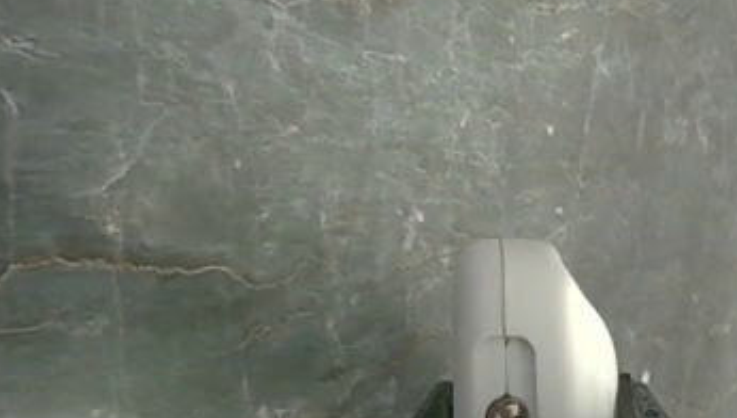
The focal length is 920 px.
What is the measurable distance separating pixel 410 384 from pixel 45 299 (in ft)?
0.33

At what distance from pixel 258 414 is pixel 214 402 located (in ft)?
0.04

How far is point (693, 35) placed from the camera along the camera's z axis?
1.119 ft

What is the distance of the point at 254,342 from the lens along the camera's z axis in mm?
185

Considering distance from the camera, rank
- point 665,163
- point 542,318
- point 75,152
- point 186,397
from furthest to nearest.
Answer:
point 665,163 → point 186,397 → point 75,152 → point 542,318

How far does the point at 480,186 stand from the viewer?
240mm

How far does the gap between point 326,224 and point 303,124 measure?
0.02 metres

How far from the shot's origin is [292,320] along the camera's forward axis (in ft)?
0.63

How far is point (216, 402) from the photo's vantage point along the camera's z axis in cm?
17.9

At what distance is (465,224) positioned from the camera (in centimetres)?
23.7

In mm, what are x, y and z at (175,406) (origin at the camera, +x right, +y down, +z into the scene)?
(-34, 36, 172)

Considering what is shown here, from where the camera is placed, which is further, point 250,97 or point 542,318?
point 250,97

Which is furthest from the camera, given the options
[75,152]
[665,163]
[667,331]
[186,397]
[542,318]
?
[667,331]

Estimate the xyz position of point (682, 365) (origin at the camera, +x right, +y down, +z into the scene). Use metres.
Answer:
(0.138, 0.069, 0.384)

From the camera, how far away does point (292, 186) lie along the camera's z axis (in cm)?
18.9

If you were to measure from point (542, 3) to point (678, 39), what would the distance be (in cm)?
10.2

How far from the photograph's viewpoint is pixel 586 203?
28.9 cm

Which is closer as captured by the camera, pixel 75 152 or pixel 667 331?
pixel 75 152

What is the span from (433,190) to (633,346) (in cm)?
15.1

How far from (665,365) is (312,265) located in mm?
222

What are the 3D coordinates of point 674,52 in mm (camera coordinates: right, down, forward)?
(112, -58, 328)

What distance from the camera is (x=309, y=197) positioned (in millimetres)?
192

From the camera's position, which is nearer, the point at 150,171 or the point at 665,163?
the point at 150,171
